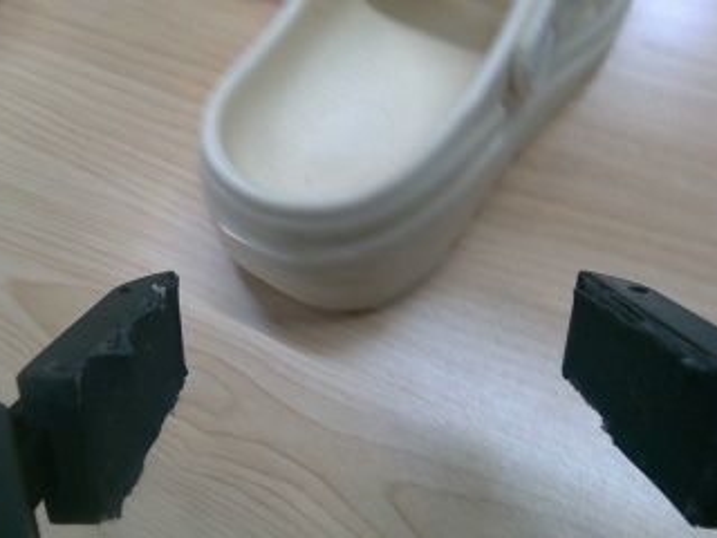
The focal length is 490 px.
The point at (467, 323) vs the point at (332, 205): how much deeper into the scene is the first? 3.8 cm
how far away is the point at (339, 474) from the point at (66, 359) 10.1 cm
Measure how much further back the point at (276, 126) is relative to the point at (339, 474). 2.5 cm
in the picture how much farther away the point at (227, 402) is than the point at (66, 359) 9.3 cm
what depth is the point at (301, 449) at 15.0 cm
